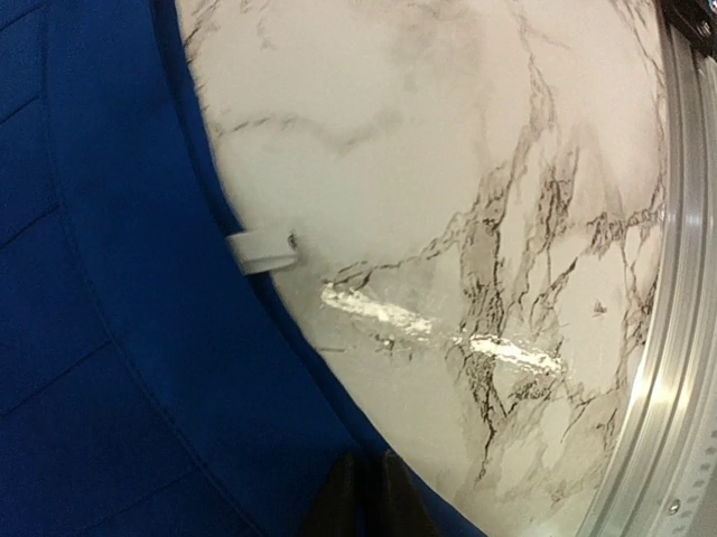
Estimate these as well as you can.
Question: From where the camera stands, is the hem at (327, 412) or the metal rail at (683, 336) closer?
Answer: The hem.

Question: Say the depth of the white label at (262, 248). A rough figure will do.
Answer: 100 millimeters.

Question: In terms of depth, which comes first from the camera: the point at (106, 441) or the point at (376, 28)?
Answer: The point at (106, 441).

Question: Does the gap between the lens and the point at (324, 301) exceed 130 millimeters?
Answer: Nope.

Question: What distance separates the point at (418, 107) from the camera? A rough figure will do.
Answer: 112 millimeters.

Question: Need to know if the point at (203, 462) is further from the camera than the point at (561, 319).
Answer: Nope.

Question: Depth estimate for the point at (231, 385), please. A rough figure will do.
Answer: 93 millimeters.

